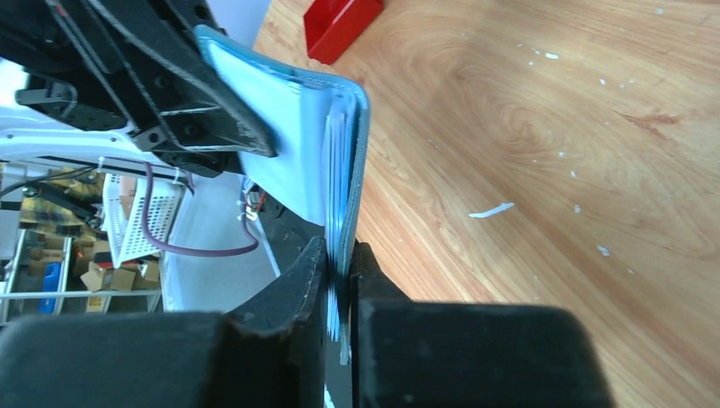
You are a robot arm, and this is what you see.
By my estimate, the spot at (x=486, y=277) is two hundred forty-six millimetres from the camera.
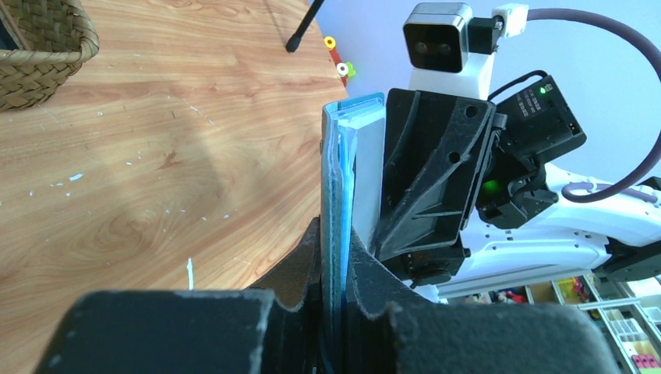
By my estimate, the spot at (x=552, y=121) is two hundred sixty-six millimetres from the camera.
